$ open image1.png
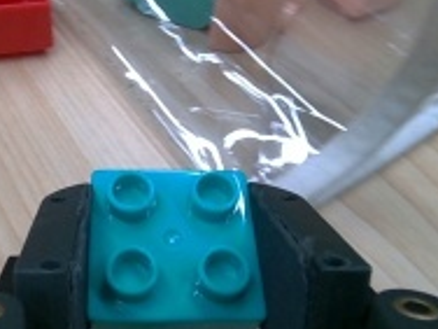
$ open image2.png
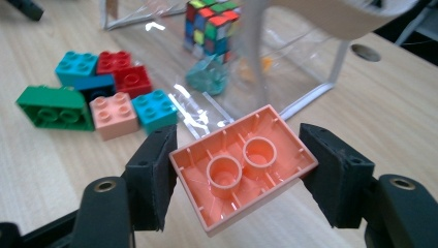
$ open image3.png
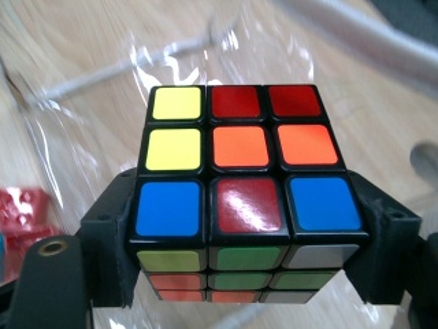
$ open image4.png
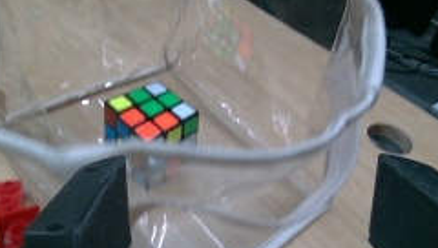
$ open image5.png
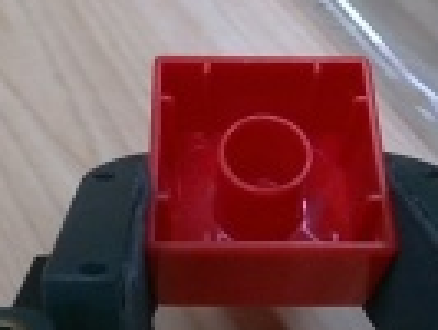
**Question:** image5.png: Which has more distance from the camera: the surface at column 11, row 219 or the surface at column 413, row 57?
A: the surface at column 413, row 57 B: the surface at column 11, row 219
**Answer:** A

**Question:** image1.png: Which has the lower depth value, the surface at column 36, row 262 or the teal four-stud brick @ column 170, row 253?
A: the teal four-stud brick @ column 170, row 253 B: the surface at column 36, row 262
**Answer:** B

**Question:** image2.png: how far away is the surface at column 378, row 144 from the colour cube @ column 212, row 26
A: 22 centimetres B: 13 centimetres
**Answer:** A

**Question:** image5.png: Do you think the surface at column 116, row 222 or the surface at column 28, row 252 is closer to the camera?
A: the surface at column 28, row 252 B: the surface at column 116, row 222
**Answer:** B

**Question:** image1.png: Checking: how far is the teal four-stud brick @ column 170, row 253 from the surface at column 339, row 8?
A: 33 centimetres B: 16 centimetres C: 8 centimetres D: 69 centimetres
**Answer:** B

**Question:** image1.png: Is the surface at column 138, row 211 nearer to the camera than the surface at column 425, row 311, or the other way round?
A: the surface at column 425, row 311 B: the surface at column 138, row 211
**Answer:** A

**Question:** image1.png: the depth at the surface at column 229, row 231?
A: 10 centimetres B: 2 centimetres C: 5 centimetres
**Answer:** A

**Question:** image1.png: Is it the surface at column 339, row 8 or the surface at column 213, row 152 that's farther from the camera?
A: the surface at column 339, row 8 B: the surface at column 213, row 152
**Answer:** A

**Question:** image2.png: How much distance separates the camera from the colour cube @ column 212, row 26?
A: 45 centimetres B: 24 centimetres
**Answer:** B

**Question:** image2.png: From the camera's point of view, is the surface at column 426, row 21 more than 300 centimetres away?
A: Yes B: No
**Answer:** B

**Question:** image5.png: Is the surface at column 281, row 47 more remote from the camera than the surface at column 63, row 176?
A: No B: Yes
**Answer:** B

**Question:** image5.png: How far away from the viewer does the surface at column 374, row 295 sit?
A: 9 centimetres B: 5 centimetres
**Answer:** A

